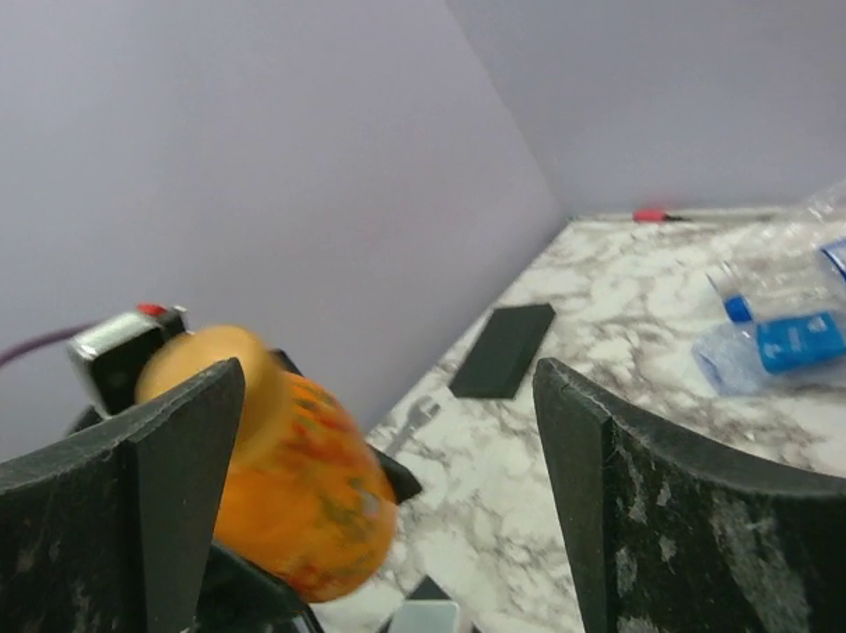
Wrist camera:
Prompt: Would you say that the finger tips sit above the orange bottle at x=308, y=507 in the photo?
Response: Yes.

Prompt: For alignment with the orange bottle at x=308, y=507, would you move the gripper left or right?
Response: Going by the photo, left.

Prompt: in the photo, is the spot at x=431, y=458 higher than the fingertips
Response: No.

